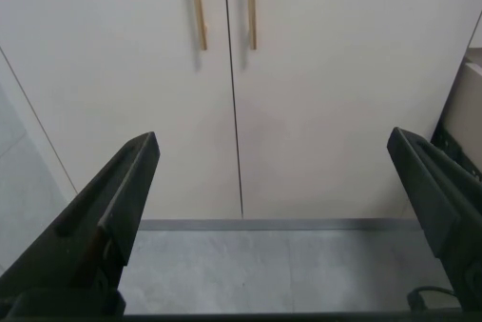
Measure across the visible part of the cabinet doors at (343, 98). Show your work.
Real size: about 38.8 cm
Endpoints: (235, 98), (445, 98)
Size in the image = 445 - 235 = 210 px
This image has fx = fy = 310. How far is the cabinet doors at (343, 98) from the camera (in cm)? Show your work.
Depth = focal length * real size / size in the image = 310 * 38.8 / 210 = 57.3 cm
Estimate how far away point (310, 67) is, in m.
0.54
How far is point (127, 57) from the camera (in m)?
0.53
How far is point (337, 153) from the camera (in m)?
0.66
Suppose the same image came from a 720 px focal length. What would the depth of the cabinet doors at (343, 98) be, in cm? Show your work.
Depth = focal length * real size / size in the image = 720 * 38.8 / 210 = 133.0 cm
